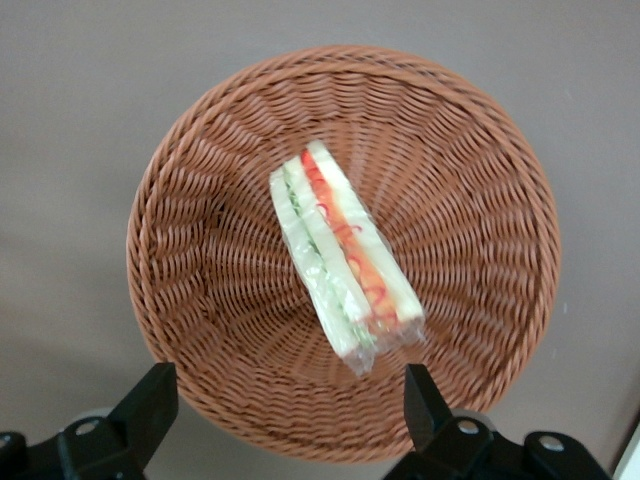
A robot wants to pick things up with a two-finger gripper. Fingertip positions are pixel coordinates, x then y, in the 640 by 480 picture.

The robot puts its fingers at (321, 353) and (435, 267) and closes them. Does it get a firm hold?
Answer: Yes

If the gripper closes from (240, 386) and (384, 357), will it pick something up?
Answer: No

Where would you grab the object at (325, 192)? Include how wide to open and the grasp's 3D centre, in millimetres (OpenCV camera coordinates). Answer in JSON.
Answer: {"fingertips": [[306, 328], [412, 248]], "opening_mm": 73, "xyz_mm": [19, 24, 209]}

